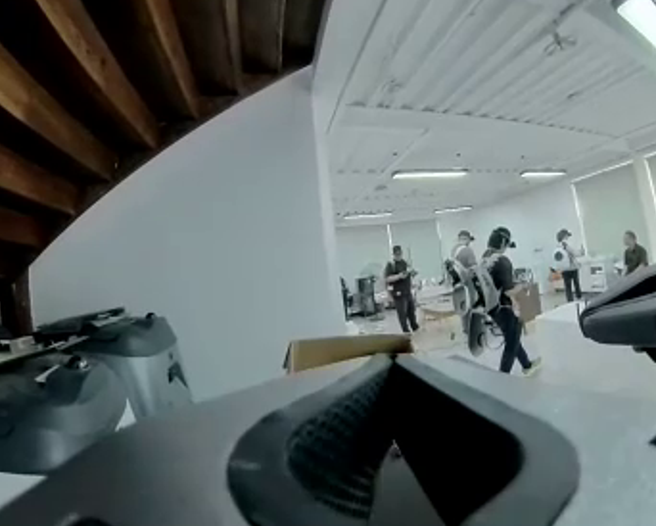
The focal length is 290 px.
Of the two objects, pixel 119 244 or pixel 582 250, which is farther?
pixel 582 250

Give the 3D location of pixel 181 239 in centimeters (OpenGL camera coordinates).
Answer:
(-78.7, 11.0, -152.4)

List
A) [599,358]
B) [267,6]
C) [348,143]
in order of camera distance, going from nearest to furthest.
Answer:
1. [267,6]
2. [599,358]
3. [348,143]

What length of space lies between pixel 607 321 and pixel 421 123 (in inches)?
113.03

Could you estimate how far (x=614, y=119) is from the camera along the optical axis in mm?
2406

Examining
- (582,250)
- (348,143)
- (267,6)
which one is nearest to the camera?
(267,6)

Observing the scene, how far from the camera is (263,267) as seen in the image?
162.9 centimetres

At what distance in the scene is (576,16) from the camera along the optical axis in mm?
843

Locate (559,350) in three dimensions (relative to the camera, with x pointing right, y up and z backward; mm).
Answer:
(2326, -1012, -2424)

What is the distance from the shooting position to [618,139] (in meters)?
2.958

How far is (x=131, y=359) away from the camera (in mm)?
995

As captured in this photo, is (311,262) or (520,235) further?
(520,235)

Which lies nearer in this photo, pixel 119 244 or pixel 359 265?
pixel 119 244

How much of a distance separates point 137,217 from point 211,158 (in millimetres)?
517

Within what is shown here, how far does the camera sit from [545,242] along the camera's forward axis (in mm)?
4412

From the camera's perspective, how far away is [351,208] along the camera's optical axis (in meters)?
4.868

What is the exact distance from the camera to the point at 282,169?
1.666m

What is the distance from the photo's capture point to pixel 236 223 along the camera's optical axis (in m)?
1.594

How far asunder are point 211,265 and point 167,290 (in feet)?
0.880

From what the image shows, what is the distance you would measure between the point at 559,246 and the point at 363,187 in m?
3.748

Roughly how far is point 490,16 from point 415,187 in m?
3.152

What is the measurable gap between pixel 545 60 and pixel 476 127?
1195 millimetres

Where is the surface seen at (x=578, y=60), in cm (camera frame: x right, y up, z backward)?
(201.6, 162.9, -145.7)
